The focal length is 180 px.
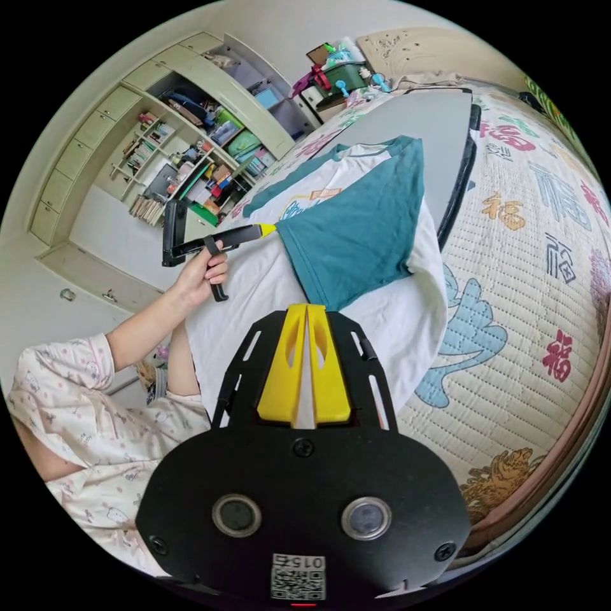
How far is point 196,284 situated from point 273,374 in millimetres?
301

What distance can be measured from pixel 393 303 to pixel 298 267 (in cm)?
15.8

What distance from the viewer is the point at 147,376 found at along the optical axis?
97.8 centimetres

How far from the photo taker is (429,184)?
0.654 feet

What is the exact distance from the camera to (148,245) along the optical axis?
6.999 ft

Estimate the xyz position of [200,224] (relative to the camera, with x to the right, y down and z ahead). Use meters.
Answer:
(-1.422, -1.199, 2.080)

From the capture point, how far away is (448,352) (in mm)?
144

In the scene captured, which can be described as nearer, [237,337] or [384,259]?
[384,259]

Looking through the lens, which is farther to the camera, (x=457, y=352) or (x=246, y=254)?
(x=246, y=254)

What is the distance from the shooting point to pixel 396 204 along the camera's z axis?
0.710 feet

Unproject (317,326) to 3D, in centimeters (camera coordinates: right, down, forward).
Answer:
(0.8, 0.9, 10.5)

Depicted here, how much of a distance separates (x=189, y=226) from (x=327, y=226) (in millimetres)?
2531

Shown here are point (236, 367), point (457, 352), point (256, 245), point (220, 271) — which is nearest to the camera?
point (236, 367)

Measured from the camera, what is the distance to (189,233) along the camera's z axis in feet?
6.672

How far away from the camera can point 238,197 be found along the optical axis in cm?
222.7

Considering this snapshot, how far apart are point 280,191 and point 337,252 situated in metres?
0.399

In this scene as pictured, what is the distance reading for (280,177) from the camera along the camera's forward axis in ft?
2.048

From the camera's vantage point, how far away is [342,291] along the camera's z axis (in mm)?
226

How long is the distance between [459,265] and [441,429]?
18.0 centimetres

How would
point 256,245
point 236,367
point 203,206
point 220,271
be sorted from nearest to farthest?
point 236,367 < point 220,271 < point 256,245 < point 203,206

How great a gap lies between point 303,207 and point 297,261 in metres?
0.168

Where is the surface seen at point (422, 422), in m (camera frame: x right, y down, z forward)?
(0.118, 0.110, 0.134)

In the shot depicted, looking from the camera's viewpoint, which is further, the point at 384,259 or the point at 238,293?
the point at 238,293
